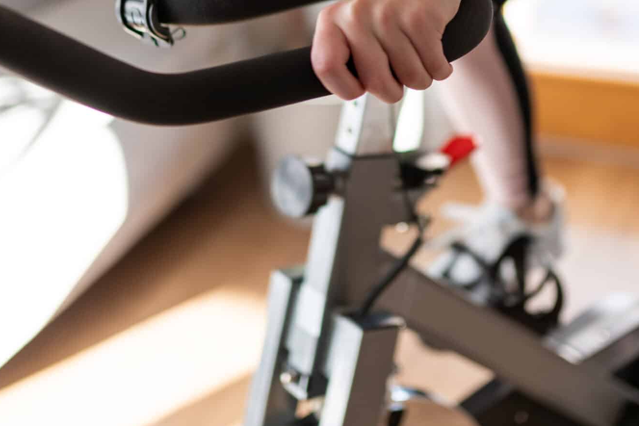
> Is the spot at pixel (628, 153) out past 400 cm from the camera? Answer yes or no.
no
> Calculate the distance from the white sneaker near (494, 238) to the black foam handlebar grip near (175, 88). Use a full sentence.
The actual distance between the white sneaker near (494, 238) and the black foam handlebar grip near (175, 88) is close to 78 cm.
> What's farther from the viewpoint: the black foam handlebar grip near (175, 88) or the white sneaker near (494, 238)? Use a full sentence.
Of the pair the black foam handlebar grip near (175, 88) and the white sneaker near (494, 238), the one farther out is the white sneaker.
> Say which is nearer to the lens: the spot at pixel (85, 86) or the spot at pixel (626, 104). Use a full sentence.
Looking at the spot at pixel (85, 86) and the spot at pixel (626, 104), what sits nearer the lens is the spot at pixel (85, 86).
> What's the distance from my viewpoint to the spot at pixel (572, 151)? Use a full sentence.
The spot at pixel (572, 151) sits 265 cm from the camera.
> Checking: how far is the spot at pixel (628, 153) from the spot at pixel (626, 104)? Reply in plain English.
Straight-line distance, the spot at pixel (628, 153) to the spot at pixel (626, 104): 8 cm.
